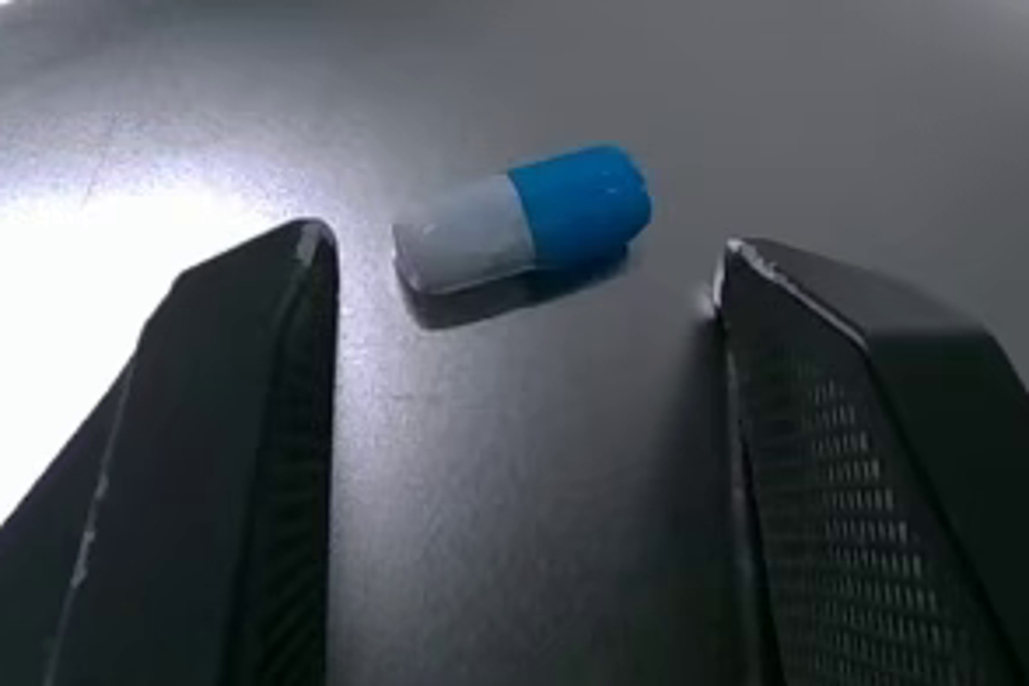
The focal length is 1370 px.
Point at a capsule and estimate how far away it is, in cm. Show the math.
Pixel: (568, 211)
Endpoints: (397, 256), (649, 193)
Apparent span = √((649 - 397)² + (256 - 193)²) = 260 px
Actual span ≈ 2.0 cm
Distance = focal length · actual span / apparent span = 1370 · 2.0 / 260 = 10.5 cm
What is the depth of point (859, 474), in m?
0.072
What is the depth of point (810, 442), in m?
0.080
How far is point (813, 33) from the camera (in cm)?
12.9
